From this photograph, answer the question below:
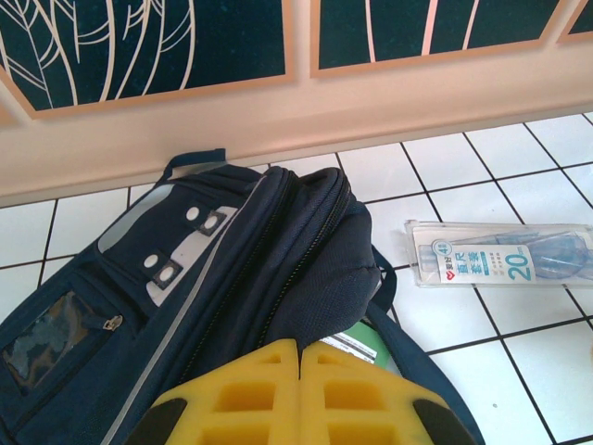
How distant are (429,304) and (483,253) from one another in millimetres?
98

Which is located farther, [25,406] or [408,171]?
[408,171]

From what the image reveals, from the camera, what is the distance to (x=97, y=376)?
0.311 meters

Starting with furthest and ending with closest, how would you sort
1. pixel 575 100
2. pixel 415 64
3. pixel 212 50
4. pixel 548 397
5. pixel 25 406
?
pixel 575 100, pixel 415 64, pixel 212 50, pixel 548 397, pixel 25 406

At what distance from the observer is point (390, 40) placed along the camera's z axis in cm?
45.4

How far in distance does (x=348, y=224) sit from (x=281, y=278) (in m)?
0.031

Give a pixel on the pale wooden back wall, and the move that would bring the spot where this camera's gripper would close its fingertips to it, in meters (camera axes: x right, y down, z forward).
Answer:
[306, 111], offset (0.015, -0.194, 0.425)

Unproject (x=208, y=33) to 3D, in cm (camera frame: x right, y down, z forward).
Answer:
(-9.6, -21.2, 40.6)

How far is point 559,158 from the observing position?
1.706ft

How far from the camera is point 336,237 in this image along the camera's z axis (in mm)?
126

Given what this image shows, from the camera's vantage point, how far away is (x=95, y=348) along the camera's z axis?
323mm

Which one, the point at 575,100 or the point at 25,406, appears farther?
the point at 575,100

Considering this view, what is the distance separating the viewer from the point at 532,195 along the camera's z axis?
486 mm

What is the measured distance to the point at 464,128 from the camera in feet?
1.839

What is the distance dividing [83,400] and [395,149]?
1.563 feet

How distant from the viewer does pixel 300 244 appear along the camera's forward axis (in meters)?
0.125

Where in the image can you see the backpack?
(232, 250)

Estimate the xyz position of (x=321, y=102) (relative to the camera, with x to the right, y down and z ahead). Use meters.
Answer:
(0.038, -0.170, 0.510)

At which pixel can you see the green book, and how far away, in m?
(371,346), 0.328 m

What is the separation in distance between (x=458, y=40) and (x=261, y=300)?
0.493m
